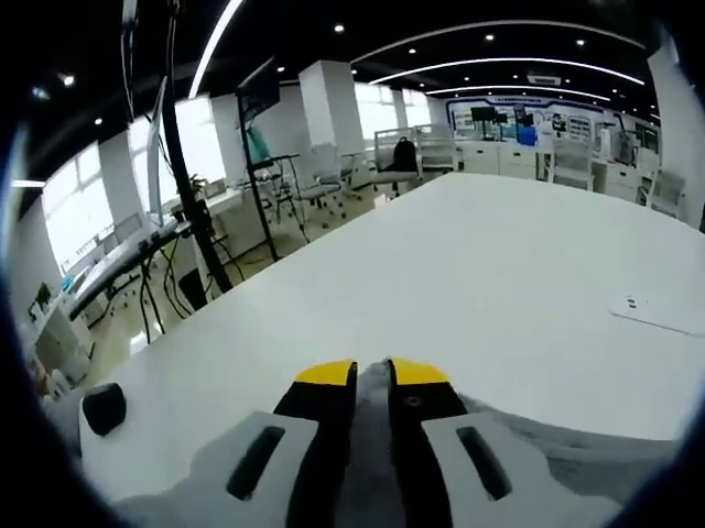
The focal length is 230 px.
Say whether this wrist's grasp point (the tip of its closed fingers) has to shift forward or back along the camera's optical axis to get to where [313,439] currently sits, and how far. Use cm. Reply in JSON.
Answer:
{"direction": "back", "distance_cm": 7.6}

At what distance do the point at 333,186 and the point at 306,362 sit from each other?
2.762m

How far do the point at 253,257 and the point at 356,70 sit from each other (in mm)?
4550

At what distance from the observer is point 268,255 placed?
7.977ft

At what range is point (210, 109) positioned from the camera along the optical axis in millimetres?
2978

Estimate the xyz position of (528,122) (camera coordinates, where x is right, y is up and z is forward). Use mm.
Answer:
(3730, 3038, 3662)

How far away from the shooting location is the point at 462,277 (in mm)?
246

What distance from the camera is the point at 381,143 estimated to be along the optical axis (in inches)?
98.65

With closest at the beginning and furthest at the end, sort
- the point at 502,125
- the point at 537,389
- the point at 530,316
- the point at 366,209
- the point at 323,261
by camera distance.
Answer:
the point at 537,389
the point at 530,316
the point at 323,261
the point at 366,209
the point at 502,125

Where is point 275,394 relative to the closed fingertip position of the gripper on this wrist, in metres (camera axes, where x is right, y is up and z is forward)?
(-0.082, -0.055, 0.024)

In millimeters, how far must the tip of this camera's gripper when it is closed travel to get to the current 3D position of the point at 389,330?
74

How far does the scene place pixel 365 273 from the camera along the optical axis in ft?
0.953

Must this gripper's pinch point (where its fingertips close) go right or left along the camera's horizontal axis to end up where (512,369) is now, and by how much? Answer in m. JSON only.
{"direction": "right", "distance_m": 0.100}

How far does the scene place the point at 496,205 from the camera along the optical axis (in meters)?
0.429

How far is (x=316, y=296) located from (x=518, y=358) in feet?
0.710

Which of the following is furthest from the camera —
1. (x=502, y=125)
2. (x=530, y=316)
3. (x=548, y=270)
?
(x=502, y=125)

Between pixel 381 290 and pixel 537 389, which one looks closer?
pixel 537 389

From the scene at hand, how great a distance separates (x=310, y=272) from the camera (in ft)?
1.039

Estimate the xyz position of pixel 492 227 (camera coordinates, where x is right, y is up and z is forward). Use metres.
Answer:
(0.213, 0.047, 0.343)

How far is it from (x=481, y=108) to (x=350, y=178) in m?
3.731

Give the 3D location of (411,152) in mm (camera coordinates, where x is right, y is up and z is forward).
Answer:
(490, 1079, 2226)

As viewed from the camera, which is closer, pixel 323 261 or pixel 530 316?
pixel 530 316

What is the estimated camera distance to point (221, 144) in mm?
3359

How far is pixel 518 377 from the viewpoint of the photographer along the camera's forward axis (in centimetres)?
12.6

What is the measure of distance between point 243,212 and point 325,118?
2277 millimetres

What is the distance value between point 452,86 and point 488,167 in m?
5.250

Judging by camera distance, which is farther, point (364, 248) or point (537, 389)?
point (364, 248)
